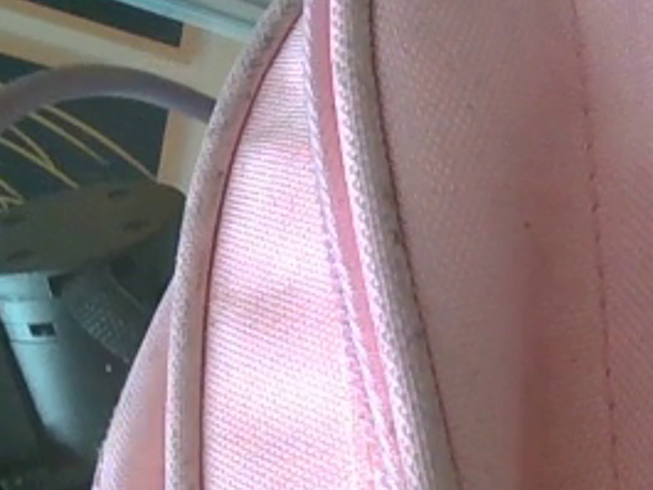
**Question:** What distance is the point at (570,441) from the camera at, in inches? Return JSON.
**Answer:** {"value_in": 4.1}

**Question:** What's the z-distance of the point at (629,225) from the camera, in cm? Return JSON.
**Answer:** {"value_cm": 10.9}

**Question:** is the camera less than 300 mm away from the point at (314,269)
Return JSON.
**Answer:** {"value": true}

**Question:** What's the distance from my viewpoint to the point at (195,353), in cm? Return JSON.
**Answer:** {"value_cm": 13.2}

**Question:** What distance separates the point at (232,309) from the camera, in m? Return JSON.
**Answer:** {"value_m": 0.131}

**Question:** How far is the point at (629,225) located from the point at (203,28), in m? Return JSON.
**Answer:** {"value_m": 0.763}

